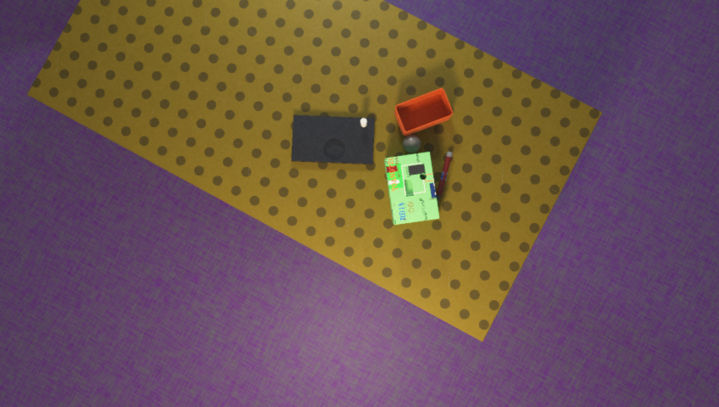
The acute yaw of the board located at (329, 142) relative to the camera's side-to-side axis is 3 degrees.
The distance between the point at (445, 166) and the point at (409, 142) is 11 centimeters.
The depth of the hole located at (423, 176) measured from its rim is 3 centimeters.
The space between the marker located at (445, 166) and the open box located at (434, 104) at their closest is 7 centimeters.
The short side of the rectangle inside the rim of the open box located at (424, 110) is 7 centimeters.
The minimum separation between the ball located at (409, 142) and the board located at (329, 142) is 7 centimeters.
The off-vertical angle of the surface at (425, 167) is 90 degrees.
